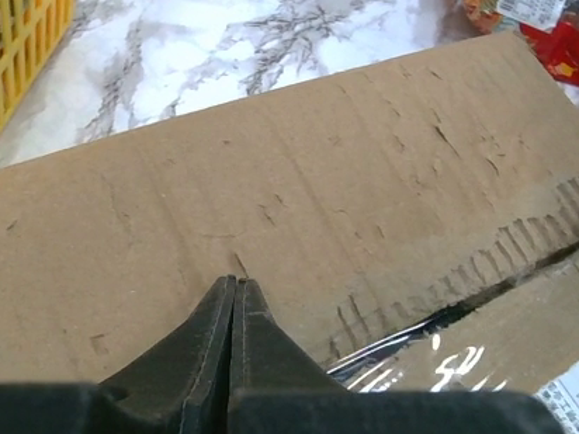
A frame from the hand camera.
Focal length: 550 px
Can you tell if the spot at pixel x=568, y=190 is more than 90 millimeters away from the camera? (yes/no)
yes
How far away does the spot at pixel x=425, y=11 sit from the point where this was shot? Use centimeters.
53.2 centimeters
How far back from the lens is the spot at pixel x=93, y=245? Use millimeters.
147 millimeters
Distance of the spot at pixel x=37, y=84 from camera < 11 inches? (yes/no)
no
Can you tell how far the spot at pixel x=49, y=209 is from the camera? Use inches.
5.8 inches
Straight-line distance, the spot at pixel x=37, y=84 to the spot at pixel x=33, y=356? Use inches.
11.9 inches
